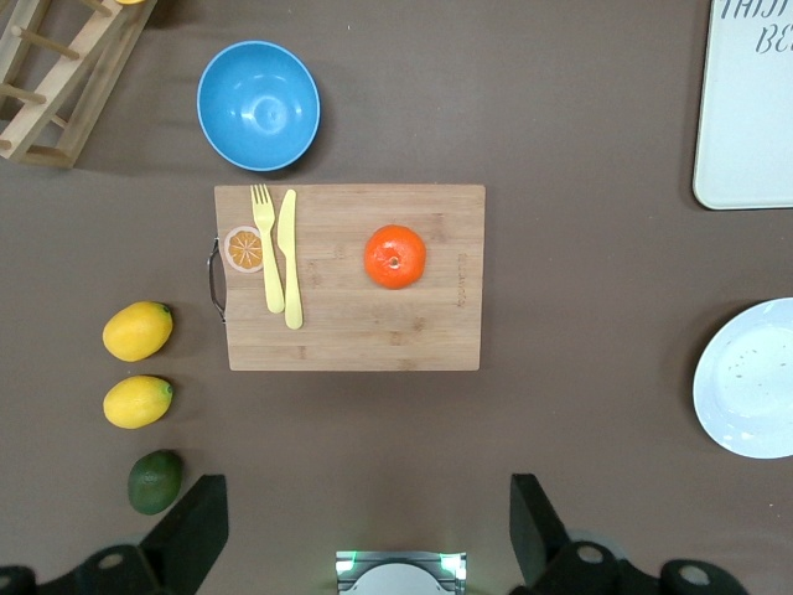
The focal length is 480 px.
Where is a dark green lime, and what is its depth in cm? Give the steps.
Location: (155, 476)
Endpoints: (155, 451), (155, 513)
Size in pixels = 513 − 451 = 62 px
Real size ≈ 7.9 cm
Distance = focal length × real size ÷ size in pixels = 480 × 7.9 ÷ 62 = 61.2 cm
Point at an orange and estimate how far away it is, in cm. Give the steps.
Location: (394, 253)
Endpoints: (395, 224), (395, 288)
Size in pixels = 288 − 224 = 64 px
Real size ≈ 7.4 cm
Distance = focal length × real size ÷ size in pixels = 480 × 7.4 ÷ 64 = 55.5 cm
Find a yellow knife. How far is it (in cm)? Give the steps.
Location: (293, 310)
Endpoints: (285, 196), (292, 329)
Size in pixels = √((292 − 285)² + (329 − 196)²) = 133 px
Real size ≈ 16.6 cm
Distance = focal length × real size ÷ size in pixels = 480 × 16.6 ÷ 133 = 59.9 cm
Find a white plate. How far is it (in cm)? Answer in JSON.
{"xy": [745, 371], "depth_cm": 65.0}
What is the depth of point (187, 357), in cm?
64.4
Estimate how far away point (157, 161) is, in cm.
58.9
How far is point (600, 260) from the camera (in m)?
0.619
